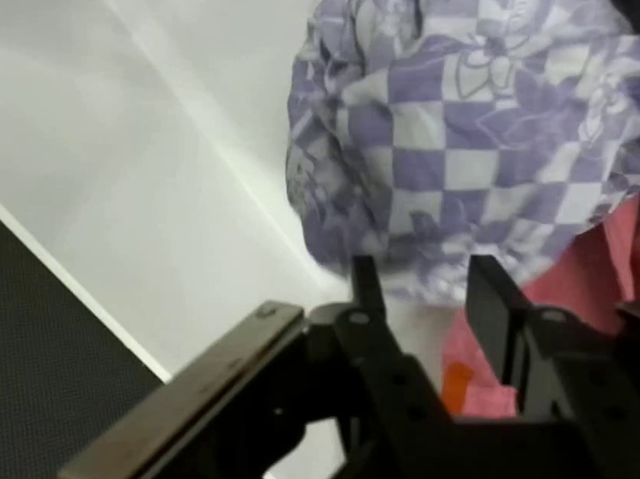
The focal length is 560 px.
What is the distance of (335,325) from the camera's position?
12.6 cm

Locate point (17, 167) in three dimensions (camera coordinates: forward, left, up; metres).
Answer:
(0.253, 0.135, 0.032)

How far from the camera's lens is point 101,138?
0.311m

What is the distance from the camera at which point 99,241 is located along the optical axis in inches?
10.84

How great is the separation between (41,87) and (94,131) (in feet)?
0.109

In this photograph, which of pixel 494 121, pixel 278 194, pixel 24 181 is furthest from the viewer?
pixel 278 194

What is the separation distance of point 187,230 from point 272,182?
8.7cm

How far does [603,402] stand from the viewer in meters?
0.088

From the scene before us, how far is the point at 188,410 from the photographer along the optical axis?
9.6cm

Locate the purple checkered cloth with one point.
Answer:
[453,136]

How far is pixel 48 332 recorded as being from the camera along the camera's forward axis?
367 mm

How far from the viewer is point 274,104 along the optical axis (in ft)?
1.217

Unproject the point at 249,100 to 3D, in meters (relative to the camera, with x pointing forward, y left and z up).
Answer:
(0.370, 0.046, 0.092)

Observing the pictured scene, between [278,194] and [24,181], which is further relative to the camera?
[278,194]

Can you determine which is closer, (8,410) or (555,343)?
(555,343)

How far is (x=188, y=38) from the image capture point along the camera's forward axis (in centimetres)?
35.4

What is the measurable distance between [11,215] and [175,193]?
11.0cm
